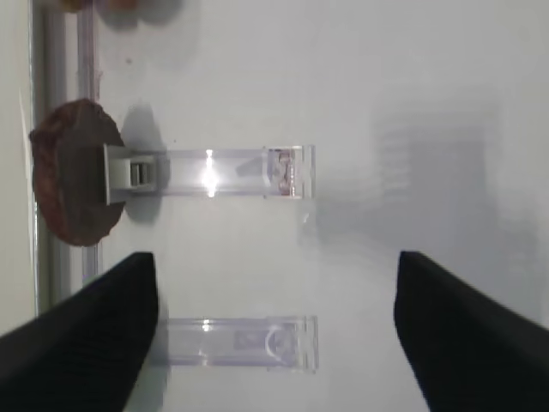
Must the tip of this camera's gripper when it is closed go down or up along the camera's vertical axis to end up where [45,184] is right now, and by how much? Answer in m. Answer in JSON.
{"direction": "up", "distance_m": 0.030}

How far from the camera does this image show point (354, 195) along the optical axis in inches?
12.08

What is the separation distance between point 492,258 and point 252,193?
0.18 meters

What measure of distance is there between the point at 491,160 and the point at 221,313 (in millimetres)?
226

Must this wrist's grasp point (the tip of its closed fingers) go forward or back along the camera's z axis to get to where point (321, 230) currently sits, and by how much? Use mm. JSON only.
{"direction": "forward", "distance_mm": 187}

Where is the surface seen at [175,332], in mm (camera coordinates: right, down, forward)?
(-78, 107, 322)

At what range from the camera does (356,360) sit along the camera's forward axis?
0.31 meters

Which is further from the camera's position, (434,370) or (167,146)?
(167,146)

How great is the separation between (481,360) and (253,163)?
0.811 feet

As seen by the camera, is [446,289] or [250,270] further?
[250,270]

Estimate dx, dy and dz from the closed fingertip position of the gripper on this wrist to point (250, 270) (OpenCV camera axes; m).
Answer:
(-0.019, 0.034, 0.193)

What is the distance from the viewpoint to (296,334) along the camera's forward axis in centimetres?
31.5

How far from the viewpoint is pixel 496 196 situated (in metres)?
0.30

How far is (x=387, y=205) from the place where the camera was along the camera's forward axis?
12.02 inches

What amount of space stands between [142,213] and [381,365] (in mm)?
211

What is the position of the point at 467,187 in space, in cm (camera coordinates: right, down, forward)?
(13.6, -0.4, 30.0)

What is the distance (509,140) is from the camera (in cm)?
29.7

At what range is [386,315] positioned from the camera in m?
0.31

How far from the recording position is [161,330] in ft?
1.06

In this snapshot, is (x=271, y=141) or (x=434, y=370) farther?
(x=271, y=141)

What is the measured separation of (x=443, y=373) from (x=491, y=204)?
24.0 cm

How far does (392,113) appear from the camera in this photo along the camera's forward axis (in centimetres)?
30.2

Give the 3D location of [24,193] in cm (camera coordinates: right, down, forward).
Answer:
(-19.5, 0.0, 32.6)

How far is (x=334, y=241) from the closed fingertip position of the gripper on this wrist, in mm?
192

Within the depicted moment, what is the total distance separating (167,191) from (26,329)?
243 millimetres
